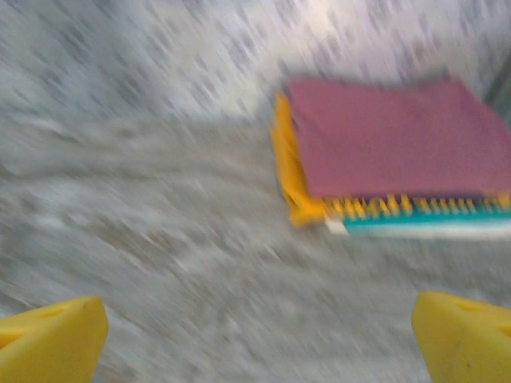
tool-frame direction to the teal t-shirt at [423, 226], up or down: down
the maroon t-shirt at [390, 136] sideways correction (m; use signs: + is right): +0.150
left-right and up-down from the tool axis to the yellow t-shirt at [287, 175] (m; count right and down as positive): +0.035, +0.060
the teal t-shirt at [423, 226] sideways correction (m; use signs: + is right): +0.174
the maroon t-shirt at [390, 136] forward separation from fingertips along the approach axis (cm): 27.2
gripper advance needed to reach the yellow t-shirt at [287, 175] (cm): 25.2
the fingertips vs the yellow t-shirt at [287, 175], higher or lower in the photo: lower
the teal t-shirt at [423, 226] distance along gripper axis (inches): 8.2
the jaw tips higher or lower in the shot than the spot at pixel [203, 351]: higher
